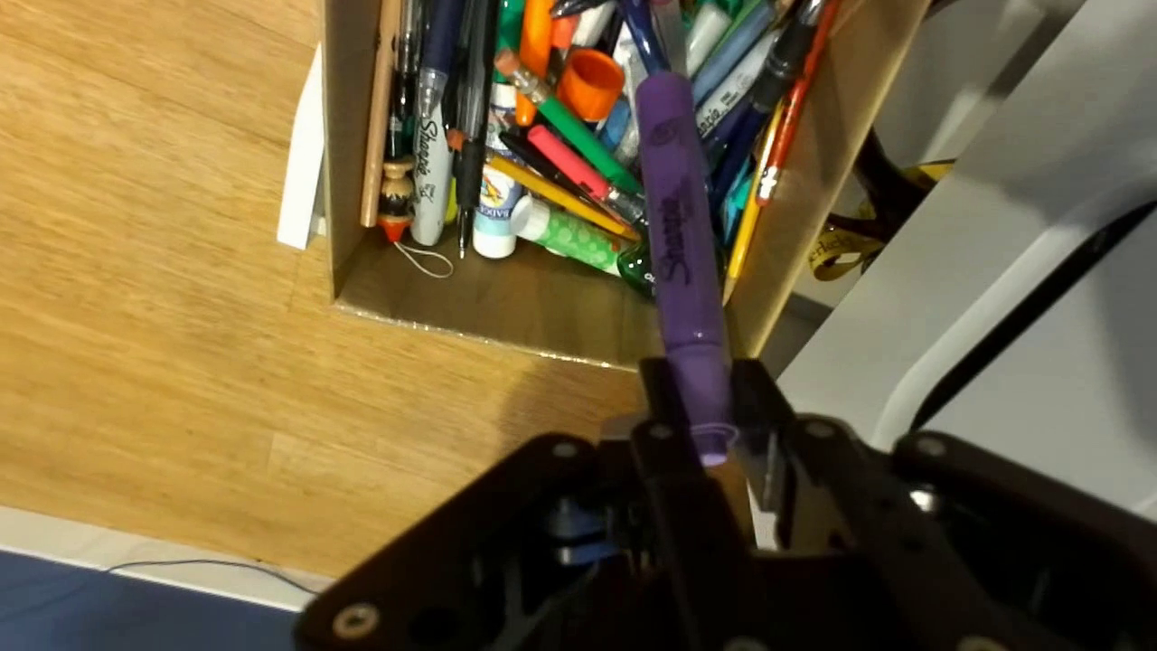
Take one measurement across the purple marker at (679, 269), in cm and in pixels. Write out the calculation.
Actual size ≈ 1.6 cm
Edge pixels: (653, 272), (716, 265)
Size in the image = √((716 − 653)² + (272 − 265)²) = 63 px
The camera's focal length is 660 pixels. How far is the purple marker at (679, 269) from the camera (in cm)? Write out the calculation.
Depth = focal length × actual size ÷ size in the image = 660 × 1.6 ÷ 63 = 16.8 cm
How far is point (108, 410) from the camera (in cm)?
117.3
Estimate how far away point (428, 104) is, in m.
0.271
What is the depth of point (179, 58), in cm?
79.8
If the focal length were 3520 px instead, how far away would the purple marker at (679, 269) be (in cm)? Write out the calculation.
Depth = focal length × actual size ÷ size in the image = 3520 × 1.6 ÷ 63 = 89.4 cm
